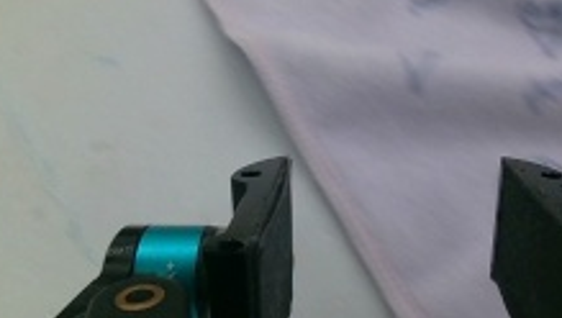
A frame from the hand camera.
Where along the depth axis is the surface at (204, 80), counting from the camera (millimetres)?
Roughly 188 millimetres
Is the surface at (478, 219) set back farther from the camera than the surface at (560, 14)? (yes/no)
No
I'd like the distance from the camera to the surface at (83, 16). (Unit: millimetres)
Roughly 211 millimetres
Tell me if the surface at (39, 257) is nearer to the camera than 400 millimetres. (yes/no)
Yes
